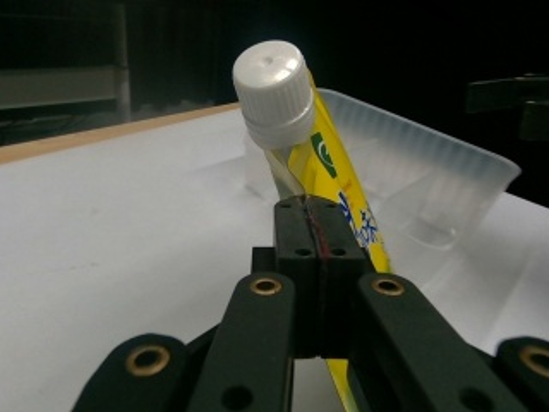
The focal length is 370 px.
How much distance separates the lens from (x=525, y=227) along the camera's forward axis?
1.474ft

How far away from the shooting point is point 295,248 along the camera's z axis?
0.085 metres

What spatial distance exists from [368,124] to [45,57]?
1515 mm

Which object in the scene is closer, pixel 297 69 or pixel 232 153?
pixel 297 69

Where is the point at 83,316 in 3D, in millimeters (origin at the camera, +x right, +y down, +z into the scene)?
(-123, 71, 237)

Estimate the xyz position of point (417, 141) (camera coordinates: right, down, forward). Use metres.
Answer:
(0.149, -0.067, 0.391)

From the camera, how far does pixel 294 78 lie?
0.352 feet

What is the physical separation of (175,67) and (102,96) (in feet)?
1.229

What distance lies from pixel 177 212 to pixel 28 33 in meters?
1.464

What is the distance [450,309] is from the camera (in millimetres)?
304

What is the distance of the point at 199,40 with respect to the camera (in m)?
1.803

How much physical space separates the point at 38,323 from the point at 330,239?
0.220 meters

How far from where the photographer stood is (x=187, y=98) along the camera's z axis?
1923 millimetres

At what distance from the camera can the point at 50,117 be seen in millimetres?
1618

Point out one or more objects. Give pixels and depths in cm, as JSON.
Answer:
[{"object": "white cap", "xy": [273, 93], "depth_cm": 10.7}]

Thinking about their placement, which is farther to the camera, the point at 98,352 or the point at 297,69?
the point at 98,352

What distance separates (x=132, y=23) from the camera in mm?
1567

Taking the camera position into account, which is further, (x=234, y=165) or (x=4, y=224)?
(x=234, y=165)
